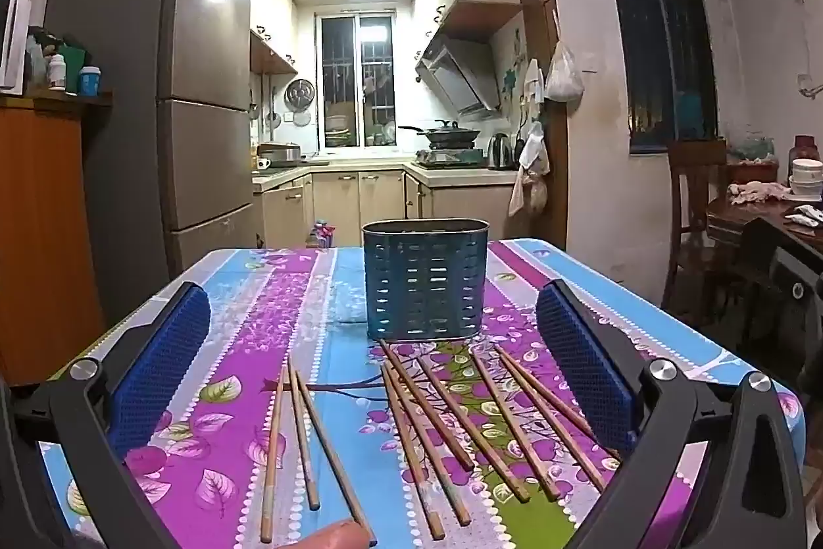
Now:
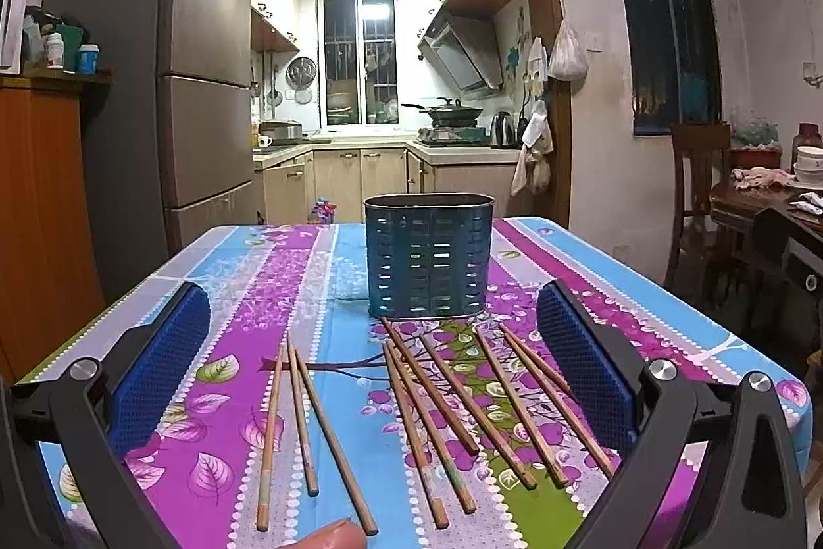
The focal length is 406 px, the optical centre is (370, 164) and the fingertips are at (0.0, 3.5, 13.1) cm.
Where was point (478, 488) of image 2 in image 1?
[473, 502]
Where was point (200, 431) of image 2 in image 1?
[205, 449]
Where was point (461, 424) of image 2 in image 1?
[457, 442]
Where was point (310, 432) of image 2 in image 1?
[311, 449]
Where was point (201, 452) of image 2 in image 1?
[206, 469]
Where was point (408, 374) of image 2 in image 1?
[405, 395]
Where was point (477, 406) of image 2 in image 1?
[473, 424]
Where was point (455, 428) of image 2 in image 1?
[451, 445]
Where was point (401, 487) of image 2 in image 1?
[399, 501]
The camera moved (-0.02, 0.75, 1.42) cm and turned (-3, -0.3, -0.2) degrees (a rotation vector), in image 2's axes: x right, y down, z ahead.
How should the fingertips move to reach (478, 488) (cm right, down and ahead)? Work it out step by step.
Same point in image 1: (473, 502)
Lens distortion: too large to triangulate
Estimated depth: about 19.9 cm
Right of the camera: about 7.2 cm
Down from the camera: about 21.6 cm
Offset = (right, down, depth) - fingertips = (7.2, 21.6, 19.9) - (0.0, 3.5, 13.1) = (7.2, 18.1, 6.8) cm
Between the fingers? no
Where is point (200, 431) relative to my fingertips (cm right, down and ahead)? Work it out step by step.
Same point in image 1: (205, 449)
Lens distortion: too large to triangulate
Estimated depth: about 25.4 cm
Right of the camera: about -13.6 cm
Down from the camera: about 21.5 cm
Offset = (right, down, depth) - fingertips = (-13.6, 21.5, 25.4) - (0.0, 3.5, 13.1) = (-13.6, 18.0, 12.3) cm
Between the fingers? no
